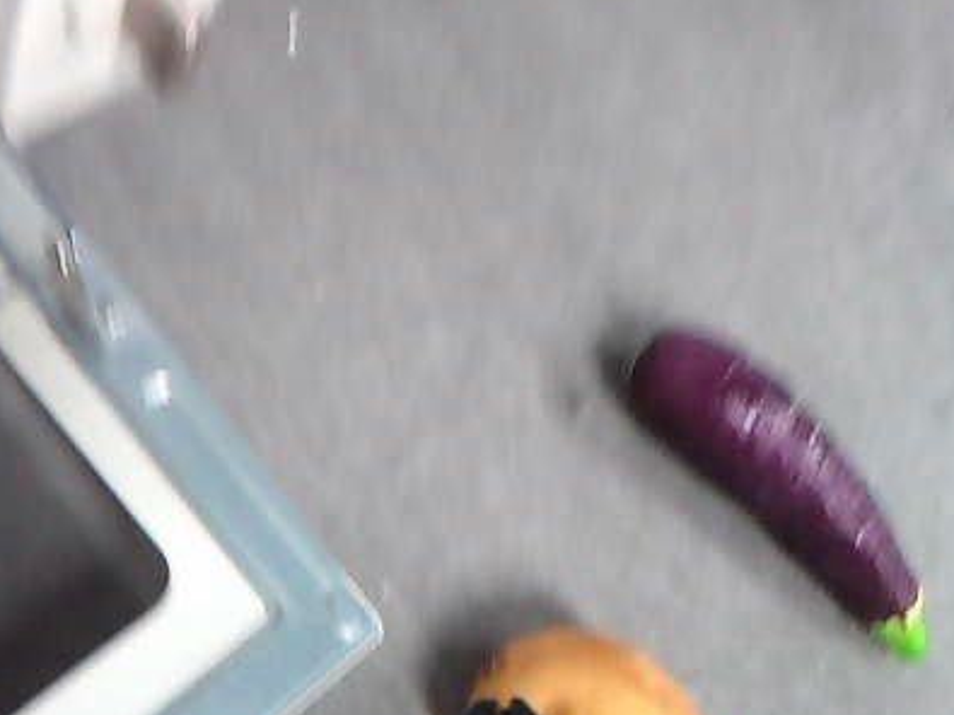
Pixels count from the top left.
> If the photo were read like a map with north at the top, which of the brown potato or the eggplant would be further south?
The brown potato
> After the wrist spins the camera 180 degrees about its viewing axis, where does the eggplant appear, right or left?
Left
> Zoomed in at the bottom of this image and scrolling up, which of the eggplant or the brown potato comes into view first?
The brown potato
